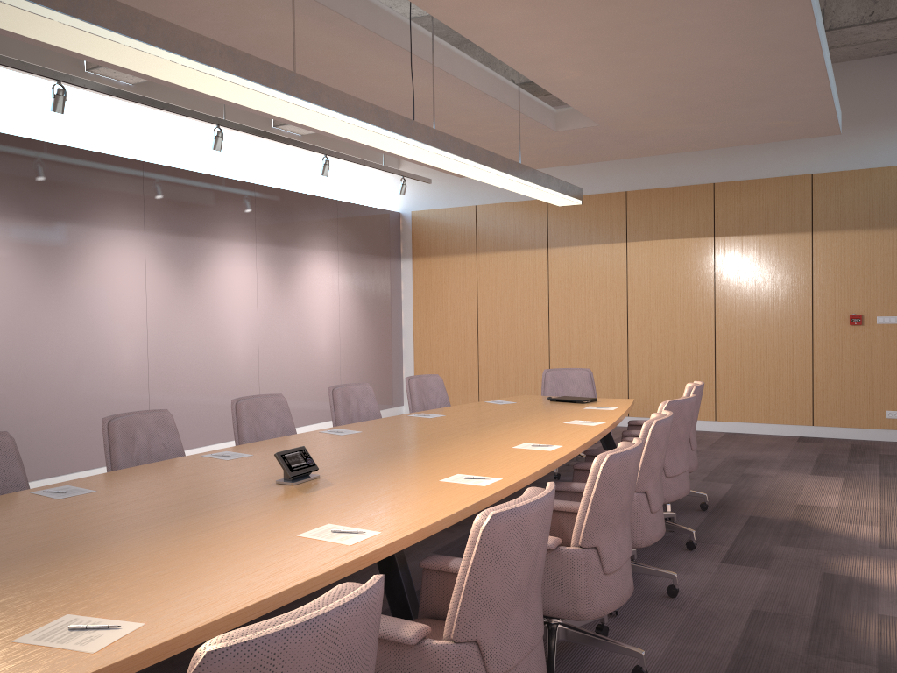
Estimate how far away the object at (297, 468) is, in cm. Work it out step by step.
Endpoints: (275, 453), (319, 477)
Actual span ≈ 22.3 cm
Span in the image = √((319 − 275)² + (477 − 453)²) = 50 px
Focal length ≈ 780 px
Distance from the camera = focal length × actual span ÷ span in the image = 780 × 22.3 ÷ 50 = 347.9 cm
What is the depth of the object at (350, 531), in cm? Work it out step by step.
Endpoints: (331, 530), (366, 532)
Actual span ≈ 11.8 cm
Span in the image = √((366 − 331)² + (532 − 530)²) = 35 px
Distance from the camera = focal length × actual span ÷ span in the image = 780 × 11.8 ÷ 35 = 263.0 cm
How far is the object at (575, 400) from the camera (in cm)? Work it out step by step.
Endpoints: (547, 398), (596, 401)
Actual span ≈ 40.9 cm
Span in the image = √((596 − 547)² + (401 − 398)²) = 49 px
Distance from the camera = focal length × actual span ÷ span in the image = 780 × 40.9 ÷ 49 = 651.1 cm
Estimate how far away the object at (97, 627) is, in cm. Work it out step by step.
Endpoints: (67, 627), (120, 627)
Actual span ≈ 12.6 cm
Span in the image = 120 − 67 = 53 px
Distance from the camera = focal length × actual span ÷ span in the image = 780 × 12.6 ÷ 53 = 185.4 cm
